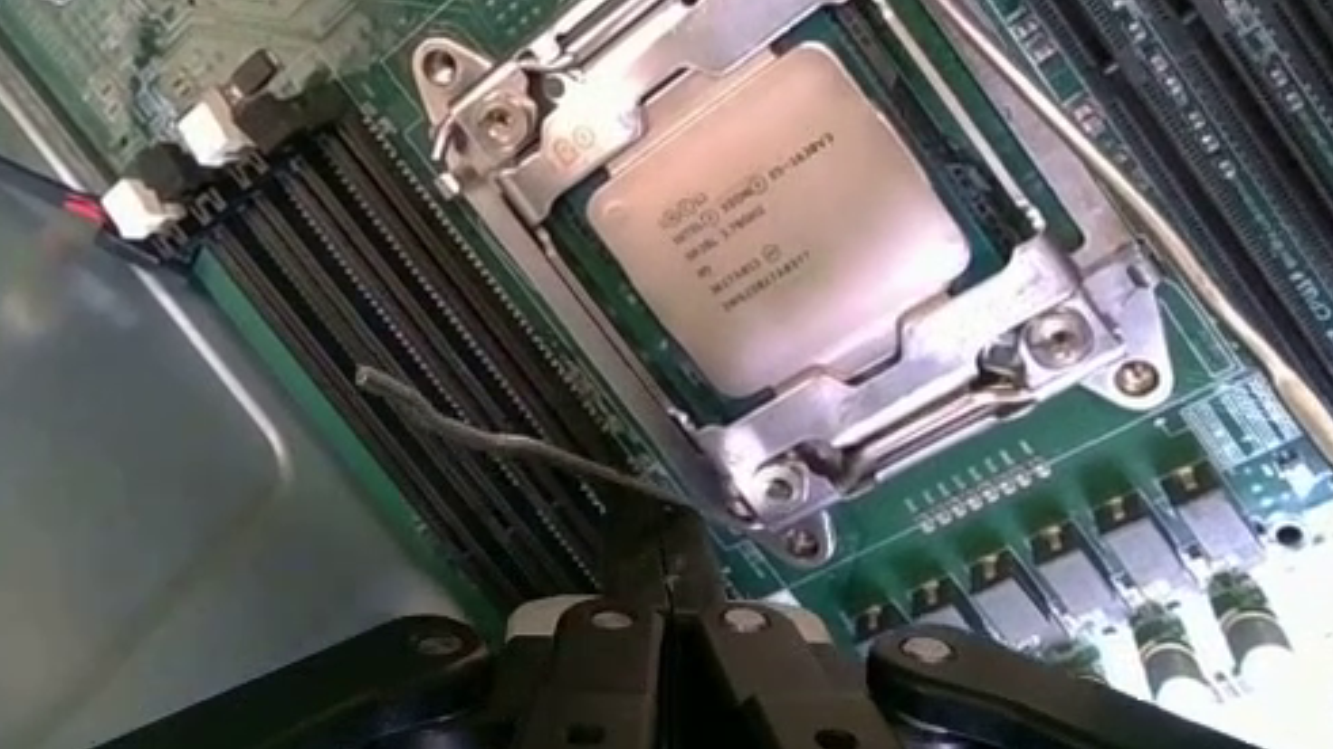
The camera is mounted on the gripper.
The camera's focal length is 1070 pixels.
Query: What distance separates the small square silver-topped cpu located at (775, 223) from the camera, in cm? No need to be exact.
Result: 15
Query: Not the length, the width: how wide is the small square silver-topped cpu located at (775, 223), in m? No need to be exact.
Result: 0.04
